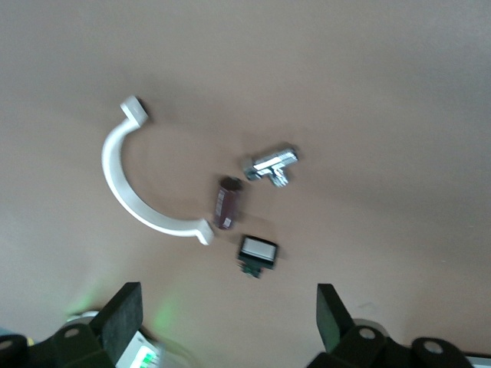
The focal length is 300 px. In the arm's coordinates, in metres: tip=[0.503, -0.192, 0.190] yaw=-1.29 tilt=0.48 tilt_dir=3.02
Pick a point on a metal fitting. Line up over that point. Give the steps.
Metal fitting: pixel (271, 164)
Spot straight below the gripper: (271, 162)
Offset right in the picture: about 0.000 m
Offset up in the picture: about -0.002 m
Picture right, in the arm's axes = (cos(yaw), sin(yaw)) = (cos(-1.29), sin(-1.29)) = (0.277, -0.961)
Picture up, in the arm's axes = (-sin(yaw), cos(yaw)) = (0.961, 0.277)
Move = offset right * picture right + offset up * picture up = 0.000 * (0.277, -0.961) + (-0.002) * (0.961, 0.277) = (-0.002, -0.001) m
Target = tip + move = (0.503, -0.192) + (-0.002, -0.001) = (0.501, -0.193) m
Distance to move = sqrt((-0.002)^2 + (-0.001)^2) = 0.002 m
Lined up already (within 0.02 m)? 0.002 < 0.02, so yes
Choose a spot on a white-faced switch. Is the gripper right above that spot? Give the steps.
White-faced switch: pixel (258, 254)
Spot straight below the gripper: (271, 162)
Offset right in the picture: about -0.013 m
Offset up in the picture: about -0.129 m
Picture right, in the arm's axes = (cos(yaw), sin(yaw)) = (cos(-1.29), sin(-1.29)) = (0.277, -0.961)
Picture up, in the arm's axes = (-sin(yaw), cos(yaw)) = (0.961, 0.277)
Move = offset right * picture right + offset up * picture up = -0.013 * (0.277, -0.961) + (-0.129) * (0.961, 0.277) = (-0.128, -0.023) m
Target = tip + move = (0.503, -0.192) + (-0.128, -0.023) = (0.375, -0.215) m
Distance to move = sqrt((-0.128)^2 + (-0.023)^2) = 0.130 m
Lined up (within 0.02 m)? 0.130 >= 0.02, so no
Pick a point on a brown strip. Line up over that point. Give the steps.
Brown strip: pixel (227, 202)
Spot straight below the gripper: (271, 162)
Offset right in the picture: about -0.049 m
Offset up in the picture: about -0.052 m
Picture right, in the arm's axes = (cos(yaw), sin(yaw)) = (cos(-1.29), sin(-1.29)) = (0.277, -0.961)
Picture up, in the arm's axes = (-sin(yaw), cos(yaw)) = (0.961, 0.277)
Move = offset right * picture right + offset up * picture up = -0.049 * (0.277, -0.961) + (-0.052) * (0.961, 0.277) = (-0.064, 0.033) m
Target = tip + move = (0.503, -0.192) + (-0.064, 0.033) = (0.439, -0.159) m
Distance to move = sqrt((-0.064)^2 + 0.033^2) = 0.072 m
Lined up already (within 0.02 m)? 0.072 >= 0.02, so no
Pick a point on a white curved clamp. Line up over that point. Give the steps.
White curved clamp: pixel (128, 195)
Spot straight below the gripper: (271, 162)
Offset right in the picture: about -0.190 m
Offset up in the picture: about -0.067 m
Picture right, in the arm's axes = (cos(yaw), sin(yaw)) = (cos(-1.29), sin(-1.29)) = (0.277, -0.961)
Picture up, in the arm's axes = (-sin(yaw), cos(yaw)) = (0.961, 0.277)
Move = offset right * picture right + offset up * picture up = -0.190 * (0.277, -0.961) + (-0.067) * (0.961, 0.277) = (-0.117, 0.164) m
Target = tip + move = (0.503, -0.192) + (-0.117, 0.164) = (0.386, -0.028) m
Distance to move = sqrt((-0.117)^2 + 0.164^2) = 0.201 m
Lined up already (within 0.02 m)? 0.201 >= 0.02, so no
